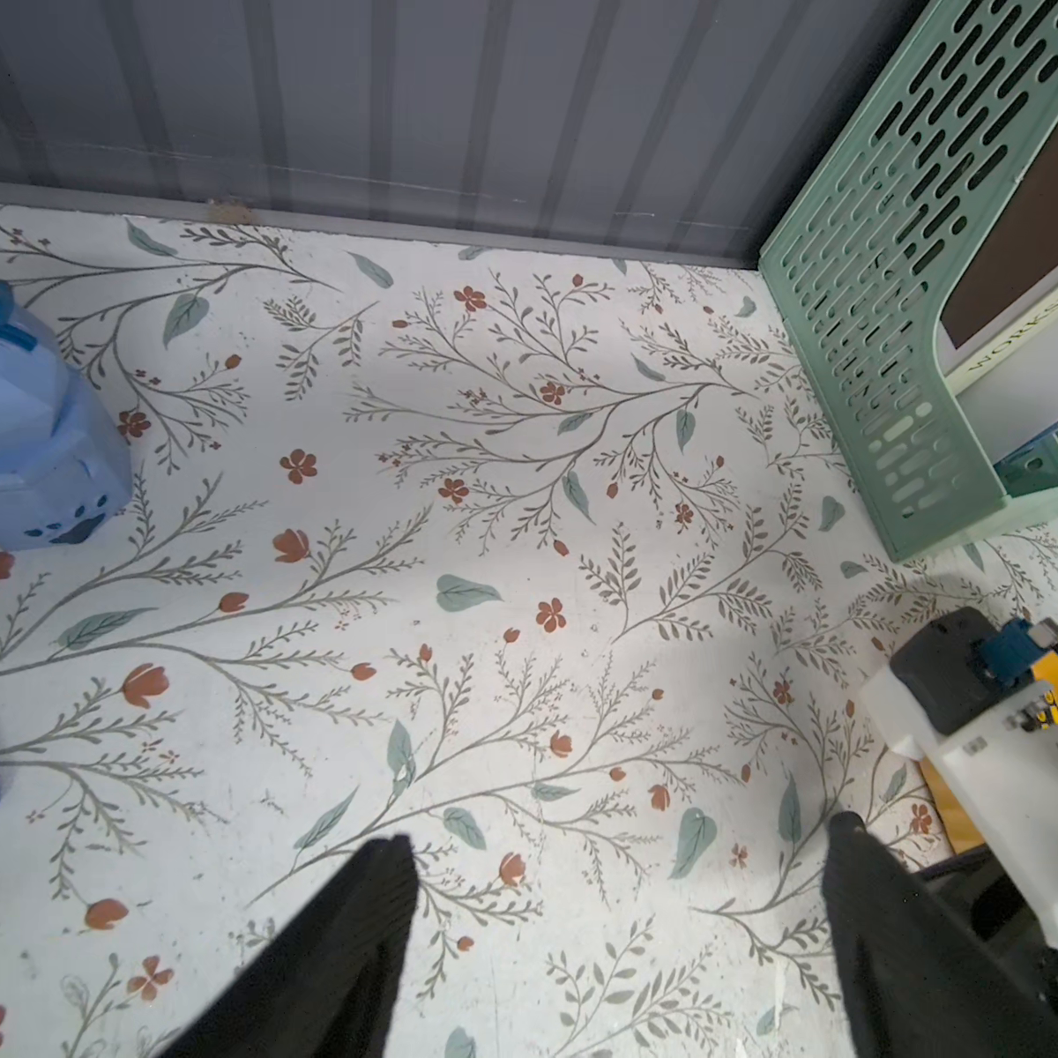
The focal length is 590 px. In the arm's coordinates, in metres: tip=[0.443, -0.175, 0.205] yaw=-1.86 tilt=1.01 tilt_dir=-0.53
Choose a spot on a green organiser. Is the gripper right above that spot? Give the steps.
Green organiser: pixel (868, 251)
Going straight down, the gripper lands at: (458, 868)
Gap right in the picture ≈ 0.211 m
Gap up in the picture ≈ 0.329 m
Picture right, in the arm's axes = (cos(yaw), sin(yaw)) = (cos(-1.86), sin(-1.86)) = (-0.285, -0.958)
Picture up, in the arm's axes = (-sin(yaw), cos(yaw)) = (0.958, -0.285)
Move = gap right × picture right + gap up × picture up = 0.211 × (-0.285, -0.958) + 0.329 × (0.958, -0.285) = (0.255, -0.296) m
Target = tip + move = (0.443, -0.175) + (0.255, -0.296) = (0.698, -0.471) m
Length of the move = √(0.255² + (-0.296)²) = 0.391 m
Lined up (within 0.02 m)? 0.391 ≥ 0.02, so no
